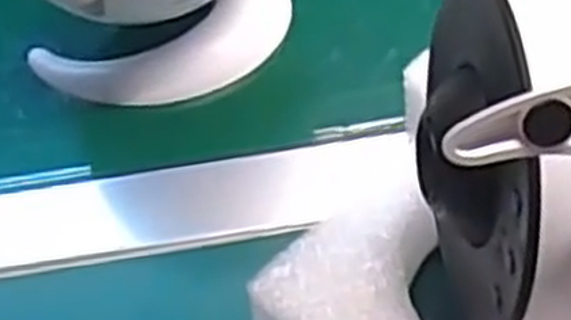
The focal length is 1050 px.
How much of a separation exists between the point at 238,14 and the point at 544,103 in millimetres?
283

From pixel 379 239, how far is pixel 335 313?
0.032 meters

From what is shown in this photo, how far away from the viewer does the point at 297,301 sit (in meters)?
0.326

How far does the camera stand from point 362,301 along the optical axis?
323 millimetres

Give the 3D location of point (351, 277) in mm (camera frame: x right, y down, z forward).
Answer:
(21, 37, 330)

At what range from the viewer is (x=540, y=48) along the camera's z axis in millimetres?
251

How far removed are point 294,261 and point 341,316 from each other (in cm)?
2.6

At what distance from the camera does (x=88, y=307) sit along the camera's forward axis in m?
0.399

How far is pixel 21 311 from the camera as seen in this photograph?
40.0 cm

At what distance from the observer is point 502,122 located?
0.213 meters

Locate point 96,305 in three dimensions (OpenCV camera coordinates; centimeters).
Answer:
(-7.0, 5.5, 39.9)

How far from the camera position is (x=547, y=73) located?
24.9cm

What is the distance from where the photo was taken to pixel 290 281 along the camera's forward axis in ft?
1.086

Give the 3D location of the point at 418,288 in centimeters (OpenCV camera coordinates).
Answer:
(4.1, 4.0, 32.3)

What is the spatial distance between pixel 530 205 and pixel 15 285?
0.760 ft

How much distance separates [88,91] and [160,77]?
1.23 inches

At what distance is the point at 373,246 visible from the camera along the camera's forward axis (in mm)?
337
